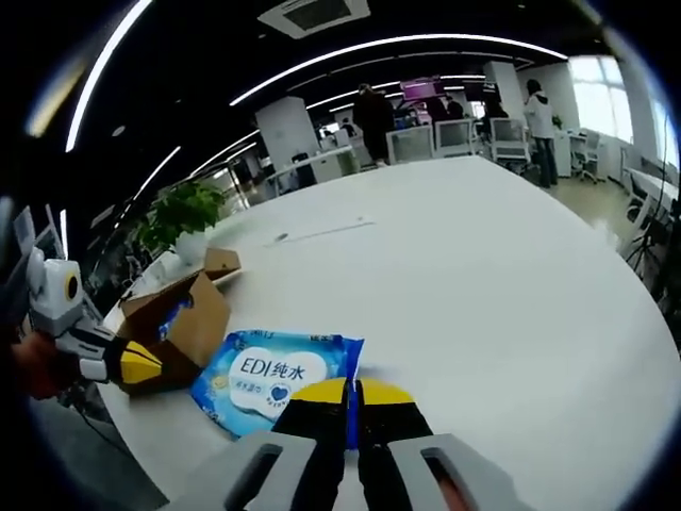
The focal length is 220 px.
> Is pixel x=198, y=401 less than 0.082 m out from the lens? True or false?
False
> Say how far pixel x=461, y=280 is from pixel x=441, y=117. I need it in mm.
2633 mm
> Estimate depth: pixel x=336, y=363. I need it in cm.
17.9 cm
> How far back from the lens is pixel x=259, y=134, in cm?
481.3 cm
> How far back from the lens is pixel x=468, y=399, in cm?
14.3 cm
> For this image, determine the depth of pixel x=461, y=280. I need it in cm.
25.4 cm
